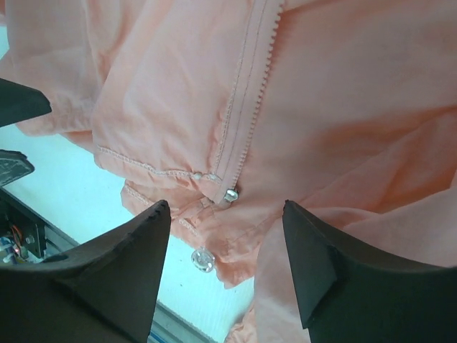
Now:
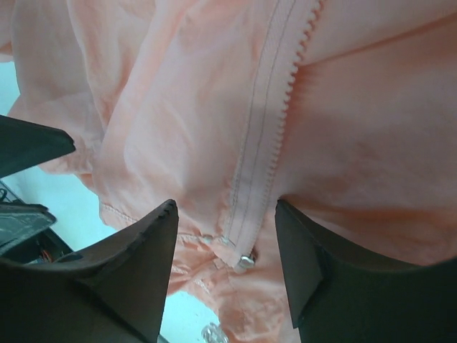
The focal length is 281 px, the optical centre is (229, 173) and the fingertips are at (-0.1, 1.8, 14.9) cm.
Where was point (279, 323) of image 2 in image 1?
[259, 244]
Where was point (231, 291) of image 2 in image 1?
[216, 225]
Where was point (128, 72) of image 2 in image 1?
[129, 25]
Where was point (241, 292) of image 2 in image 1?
[225, 224]
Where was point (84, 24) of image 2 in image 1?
out of view
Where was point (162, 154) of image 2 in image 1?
[163, 93]
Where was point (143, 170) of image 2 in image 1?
[144, 109]
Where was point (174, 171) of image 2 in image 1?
[173, 108]
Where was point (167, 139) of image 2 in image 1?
[169, 80]
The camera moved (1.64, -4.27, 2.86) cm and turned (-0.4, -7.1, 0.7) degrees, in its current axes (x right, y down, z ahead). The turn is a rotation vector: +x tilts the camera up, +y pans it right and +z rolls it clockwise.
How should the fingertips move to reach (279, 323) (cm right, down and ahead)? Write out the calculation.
Match in image 1: (259, 244)
Lens distortion: small
Corrected for the turn = (259, 244) rotated by (0.4, 7.1, -0.7) degrees = (296, 243)
Parallax in y = 243 − 323 = -80 px
Pixels from centre = 243 − 173 = 70 px
Depth = (focal length × move down − pixels from centre × move ahead) / parallax = (281 × (-4.27) − 70 × 2.86) / (-80) = (-1199.87 − 200.2) / (-80) = -1400.07 / (-80) = 17.5 cm
Right of the camera ≈ 3.2 cm
Down from the camera ≈ 9.5 cm
Offset = (right, down, depth) − fingertips = (3.2, 9.5, 17.5) − (-0.1, 1.8, 14.9) = (3.3, 7.7, 2.6) cm
Between the fingers? no
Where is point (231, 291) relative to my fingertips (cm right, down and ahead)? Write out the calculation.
Match in image 1: (216, 225)
Lens distortion: small
Corrected for the turn = (216, 225) rotated by (0.4, 7.1, -0.7) degrees = (251, 223)
Parallax in y = 223 − 291 = -68 px
Pixels from centre = 223 − 173 = 50 px
Depth = (focal length × move down − pixels from centre × move ahead) / parallax = (281 × (-4.27) − 50 × 2.86) / (-68) = (-1199.87 − 143) / (-68) = -1342.87 / (-68) = 19.7 cm
Right of the camera = (x − centre x) × depth / focal length = (231 − 229) × 19.7 / 281 = 0.1 cm
Down from the camera = (y − centre y) × depth / focal length = (291 − 173) × 19.7 / 281 = 8.3 cm
Offset = (right, down, depth) − fingertips = (0.1, 8.3, 19.7) − (-0.1, 1.8, 14.9) = (0.2, 6.5, 4.8) cm
Between the fingers? no
